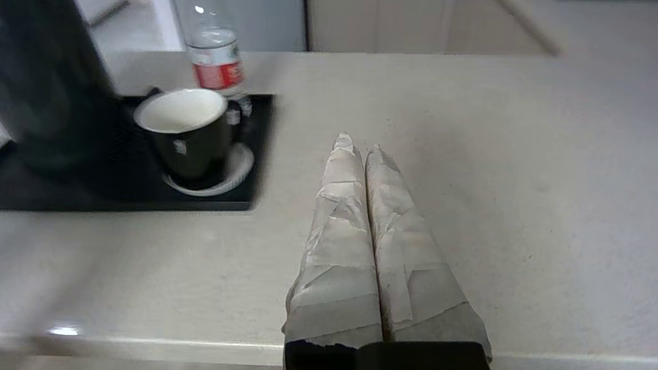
From where the camera stands, is the surface at <3, 176> or the surface at <558, 234> closer?
The surface at <558, 234>
How far is the surface at <3, 176> to the surface at <634, 196>, in inches?
About 29.6in
What distance separates the surface at <251, 234> from the camera, in inches?
About 15.6in
what is distance of the surface at <634, 196> to the camera
In inches, please.
About 16.7in
Can you tell how far the surface at <99, 193> is from the camera, in inches?
About 17.2in
